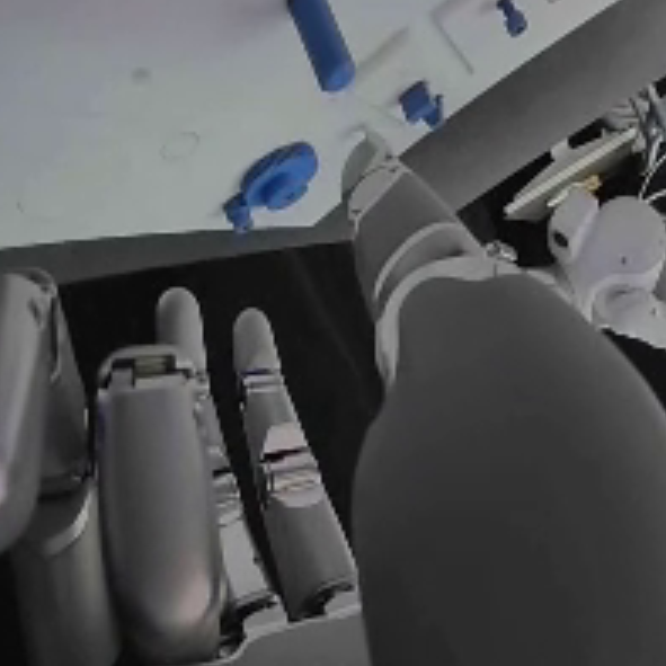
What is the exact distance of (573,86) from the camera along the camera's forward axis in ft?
1.54

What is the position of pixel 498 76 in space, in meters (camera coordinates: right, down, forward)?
(0.140, -0.179, 0.352)

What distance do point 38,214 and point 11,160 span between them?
49 mm

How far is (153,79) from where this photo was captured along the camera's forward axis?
184 mm

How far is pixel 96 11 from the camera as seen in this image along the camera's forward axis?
135mm

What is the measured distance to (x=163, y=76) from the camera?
18.6 centimetres

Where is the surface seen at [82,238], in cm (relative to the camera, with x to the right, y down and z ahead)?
(-15.9, -4.8, 26.4)

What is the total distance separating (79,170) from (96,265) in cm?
11.6

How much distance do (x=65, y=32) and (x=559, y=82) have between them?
0.48 m

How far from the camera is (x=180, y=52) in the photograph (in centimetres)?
17.8

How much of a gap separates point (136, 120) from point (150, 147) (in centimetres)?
2.7

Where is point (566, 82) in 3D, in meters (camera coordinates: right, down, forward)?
(0.264, -0.233, 0.449)

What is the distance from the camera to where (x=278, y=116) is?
271 millimetres

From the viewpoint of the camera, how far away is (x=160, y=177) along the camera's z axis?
261 mm

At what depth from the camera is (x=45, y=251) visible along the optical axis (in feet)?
0.83

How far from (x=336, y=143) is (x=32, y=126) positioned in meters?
0.23

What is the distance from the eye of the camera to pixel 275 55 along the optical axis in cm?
21.7
